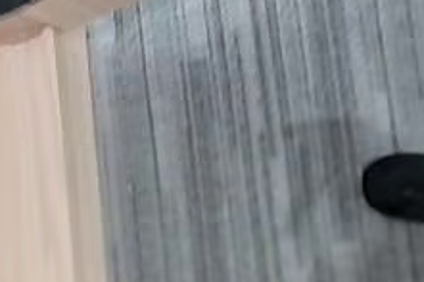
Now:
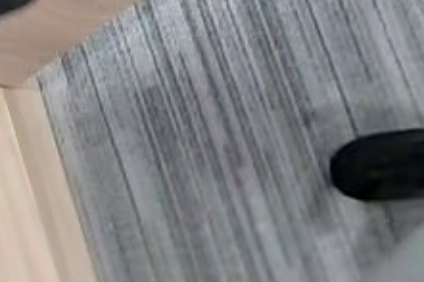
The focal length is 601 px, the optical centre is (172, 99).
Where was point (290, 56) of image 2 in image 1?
[346, 58]
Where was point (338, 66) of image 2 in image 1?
[393, 77]
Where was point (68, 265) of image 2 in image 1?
[80, 217]
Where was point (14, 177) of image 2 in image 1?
[45, 119]
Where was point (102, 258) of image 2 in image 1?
[113, 217]
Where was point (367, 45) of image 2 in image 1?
out of view
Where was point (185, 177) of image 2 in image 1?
[213, 156]
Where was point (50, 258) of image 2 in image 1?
[66, 206]
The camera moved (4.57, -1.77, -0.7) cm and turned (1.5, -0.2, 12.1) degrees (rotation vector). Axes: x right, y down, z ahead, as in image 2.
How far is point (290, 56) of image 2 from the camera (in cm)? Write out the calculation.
In image 1: (346, 58)
Lens distortion: small
Without the rotation = (346, 58) rotated by (-1.5, 0.2, -12.1) degrees = (337, 38)
Parallax in x = 337 - 290 = 47 px
Pixels from centre = 337 - 172 = 165 px
Depth = (focal length × move right - pixels from centre × move ahead) / parallax = (601 × 4.57 - 165 × (-0.7)) / 47 = (2746.57 - (-115.5)) / 47 = 2862.07 / 47 = 60.9 cm
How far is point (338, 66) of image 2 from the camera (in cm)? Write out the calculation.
In image 1: (393, 77)
Lens distortion: small
Without the rotation = (393, 77) rotated by (-1.5, 0.2, -12.1) degrees = (387, 47)
Parallax in x = 387 - 338 = 49 px
Pixels from centre = 387 - 172 = 215 px
Depth = (focal length × move right - pixels from centre × move ahead) / parallax = (601 × 4.57 - 215 × (-0.7)) / 49 = (2746.57 - (-150.5)) / 49 = 2897.07 / 49 = 59.1 cm
